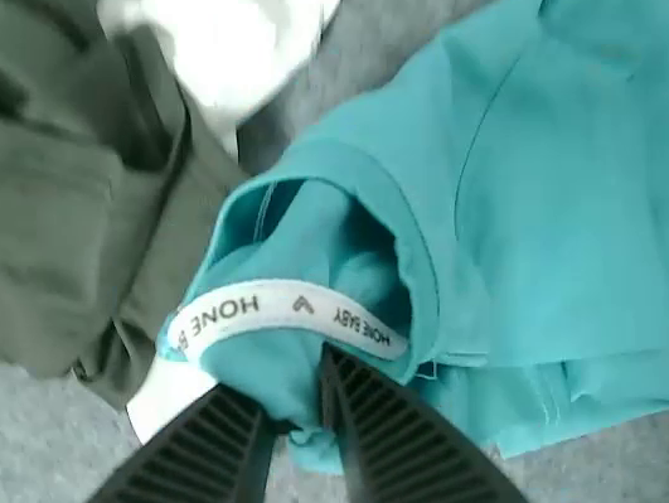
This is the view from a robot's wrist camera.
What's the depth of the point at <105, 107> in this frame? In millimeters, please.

219 millimeters

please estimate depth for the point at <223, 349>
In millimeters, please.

113 millimeters

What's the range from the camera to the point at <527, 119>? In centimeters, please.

22.7 centimeters

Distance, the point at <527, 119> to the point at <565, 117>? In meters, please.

0.015 meters

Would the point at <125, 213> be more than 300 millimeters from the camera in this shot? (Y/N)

N

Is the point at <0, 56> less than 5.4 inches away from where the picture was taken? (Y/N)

N

